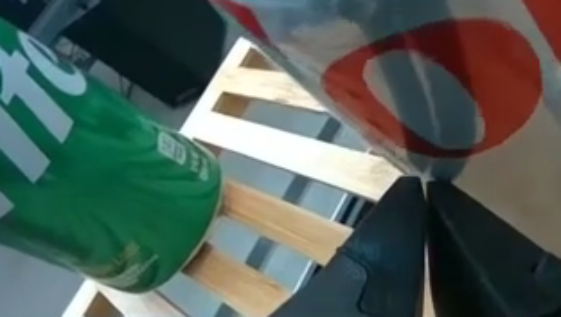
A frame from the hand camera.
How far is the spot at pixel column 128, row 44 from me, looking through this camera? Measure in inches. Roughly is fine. 88 inches.
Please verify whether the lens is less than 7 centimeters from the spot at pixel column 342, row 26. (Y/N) N.
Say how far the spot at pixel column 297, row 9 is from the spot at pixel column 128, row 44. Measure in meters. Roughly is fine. Roughly 2.27 meters in a straight line.
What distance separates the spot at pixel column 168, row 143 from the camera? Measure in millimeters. I'd say 231 millimeters.
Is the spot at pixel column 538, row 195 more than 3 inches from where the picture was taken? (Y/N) Y.
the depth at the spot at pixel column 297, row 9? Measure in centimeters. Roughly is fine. Around 9 centimeters.
